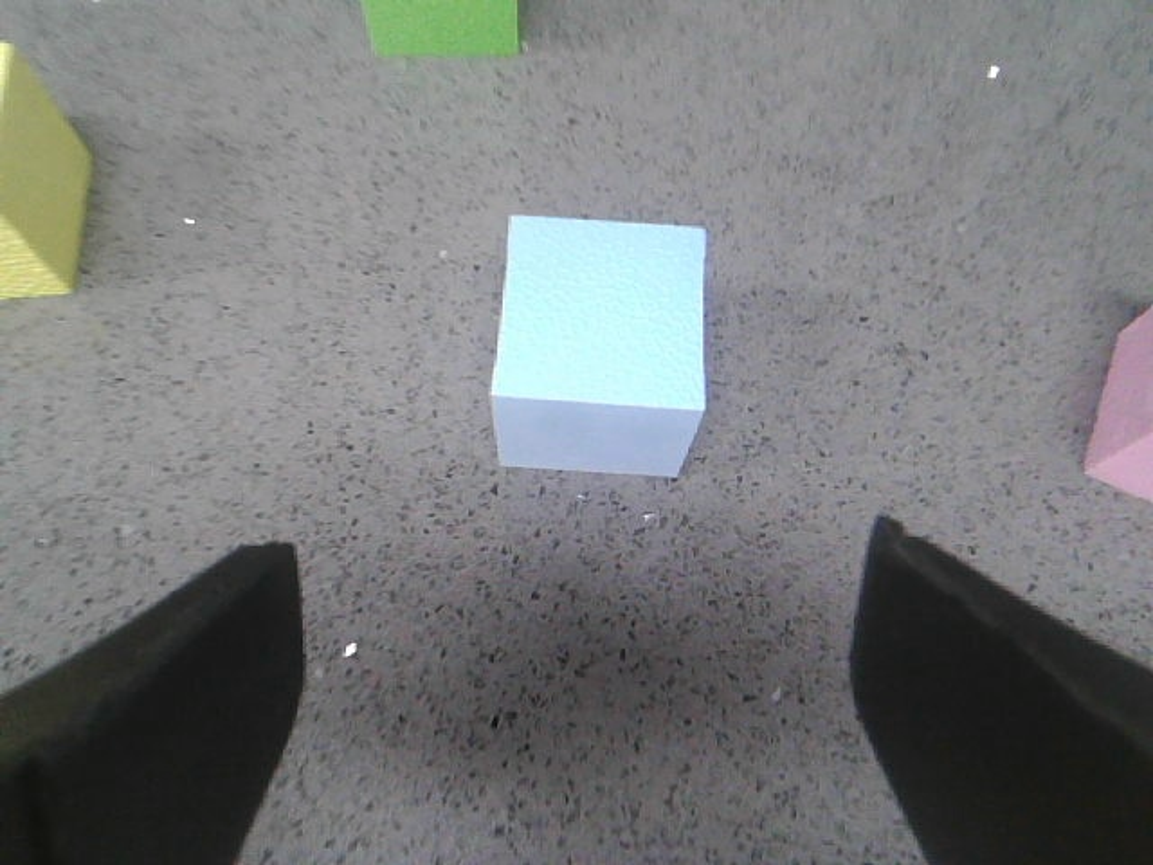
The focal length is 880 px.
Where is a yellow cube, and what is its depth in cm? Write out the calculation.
Position in the image: (45, 163)
Endpoints: (45, 89), (45, 294)
Apparent size = 294 - 89 = 205 px
True size ~ 7.2 cm
Depth = focal length * true size / apparent size = 880 * 7.2 / 205 = 30.9 cm
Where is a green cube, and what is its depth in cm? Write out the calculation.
Position in the image: (474, 36)
Endpoints: (368, 27), (517, 27)
Apparent size = 517 - 368 = 149 px
True size ~ 6.0 cm
Depth = focal length * true size / apparent size = 880 * 6.0 / 149 = 35.4 cm
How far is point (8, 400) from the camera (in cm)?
30.5
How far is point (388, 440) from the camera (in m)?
0.30
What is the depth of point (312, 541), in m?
0.29
